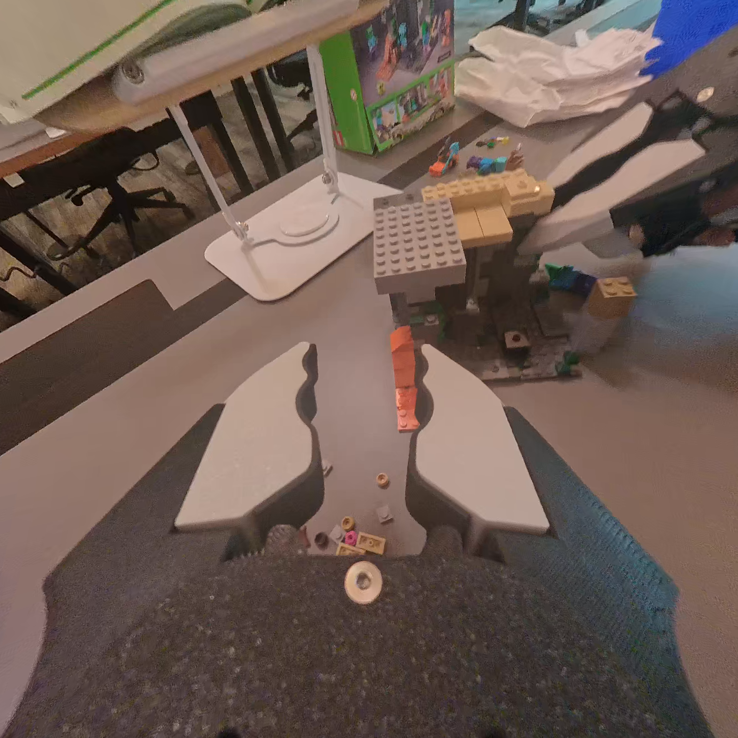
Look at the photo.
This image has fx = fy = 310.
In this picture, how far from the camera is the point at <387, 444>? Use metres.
0.213 metres
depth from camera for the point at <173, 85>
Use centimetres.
21.9 centimetres
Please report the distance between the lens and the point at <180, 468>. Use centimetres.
7.1 centimetres
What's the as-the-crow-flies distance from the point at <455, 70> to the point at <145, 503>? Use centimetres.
71.3 centimetres
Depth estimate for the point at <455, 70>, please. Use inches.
20.1 inches
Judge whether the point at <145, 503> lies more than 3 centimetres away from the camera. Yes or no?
yes
